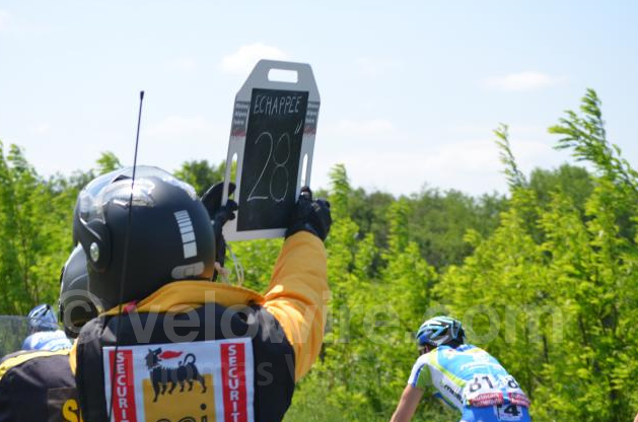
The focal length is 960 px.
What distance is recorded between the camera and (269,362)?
267 cm

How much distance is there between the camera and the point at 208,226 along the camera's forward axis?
2.88m

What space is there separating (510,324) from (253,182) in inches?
381

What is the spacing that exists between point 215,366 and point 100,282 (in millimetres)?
454

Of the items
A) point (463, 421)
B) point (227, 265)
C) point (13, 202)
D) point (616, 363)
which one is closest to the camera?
point (463, 421)

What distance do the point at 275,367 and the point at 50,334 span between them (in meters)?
1.96

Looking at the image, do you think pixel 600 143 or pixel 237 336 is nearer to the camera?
pixel 237 336

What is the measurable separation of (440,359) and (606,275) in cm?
439

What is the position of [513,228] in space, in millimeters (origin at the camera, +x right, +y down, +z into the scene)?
(2715, 248, 13430)

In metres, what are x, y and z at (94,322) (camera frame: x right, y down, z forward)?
(-0.62, 0.30, 2.63)

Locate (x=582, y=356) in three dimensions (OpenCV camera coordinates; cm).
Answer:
(310, 171, 1131)

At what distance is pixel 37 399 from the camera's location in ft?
9.64

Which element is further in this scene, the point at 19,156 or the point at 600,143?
the point at 19,156

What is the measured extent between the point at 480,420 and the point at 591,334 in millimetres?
4734

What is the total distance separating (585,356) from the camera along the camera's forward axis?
11.3 meters

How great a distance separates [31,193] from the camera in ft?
68.8

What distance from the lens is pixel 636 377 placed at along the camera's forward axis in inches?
426

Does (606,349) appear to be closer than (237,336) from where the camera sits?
No

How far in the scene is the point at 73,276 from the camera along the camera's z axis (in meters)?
3.65

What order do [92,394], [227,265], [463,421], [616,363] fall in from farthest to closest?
[227,265] > [616,363] > [463,421] > [92,394]

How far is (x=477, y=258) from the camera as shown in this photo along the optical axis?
44.7 feet

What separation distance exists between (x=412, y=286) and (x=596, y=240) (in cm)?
388

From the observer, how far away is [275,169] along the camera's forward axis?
3.74m
